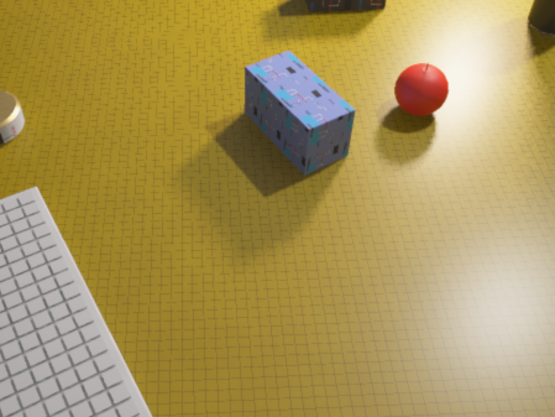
Tell me how far it is between the keyboard at pixel column 41, row 349 and the spot at column 446, row 45. In millimeters, please. Roughly is fine. Digits only. Answer: 738
Tell me how far it is between the spot at column 504, row 253 and the spot at column 22, row 218. In millimeters, please. Roughly is fine. Digits only. Answer: 551
Tell me how far it is between the spot at column 275, row 136 and the spot at column 383, row 98. In millimeters, please. Roughly is fine. Digits only. Answer: 182
Tell me how far it is between the spot at column 453, row 269 and the spot at column 326, row 10. In millimeters, please. Roughly is fine. Digits only. Answer: 521
Next: the keyboard at pixel column 41, row 349 or the spot at column 275, row 136, which is closer to the camera? Answer: keyboard at pixel column 41, row 349
